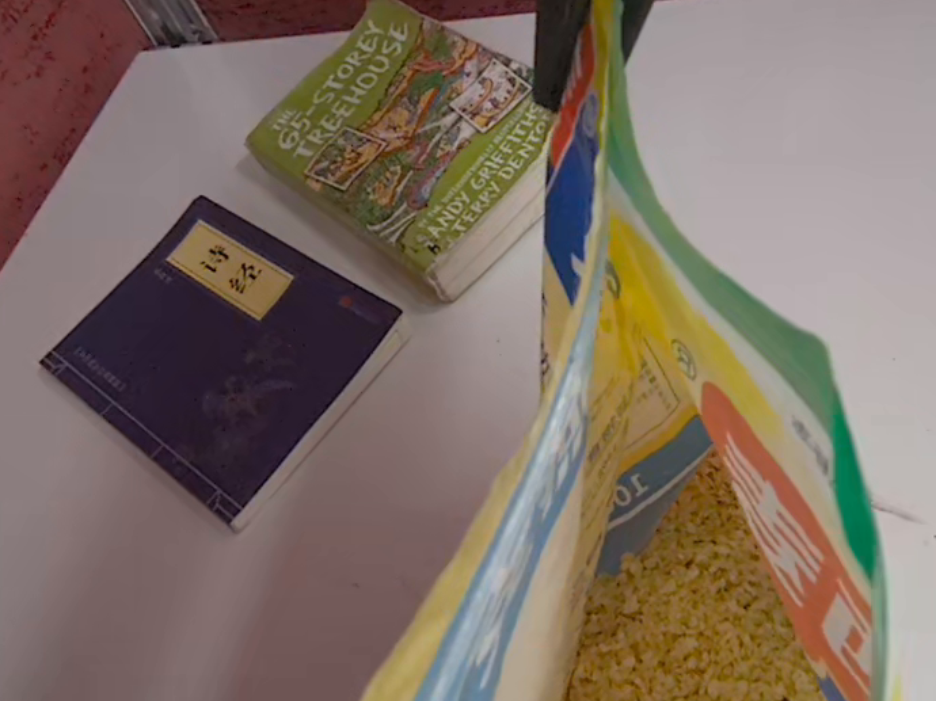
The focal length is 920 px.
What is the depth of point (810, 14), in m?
0.570
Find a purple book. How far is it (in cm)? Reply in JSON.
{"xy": [235, 341], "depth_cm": 49.8}
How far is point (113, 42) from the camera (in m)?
0.713
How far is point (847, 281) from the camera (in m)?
0.451
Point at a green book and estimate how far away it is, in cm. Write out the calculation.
Pixel: (407, 137)
Edges: (352, 230), (488, 49)
Size in pixels = √((488 − 352)² + (230 − 49)²) = 226 px
Actual size ≈ 13.3 cm
Depth = focal length × actual size / size in pixels = 920 × 13.3 / 226 = 54.1 cm
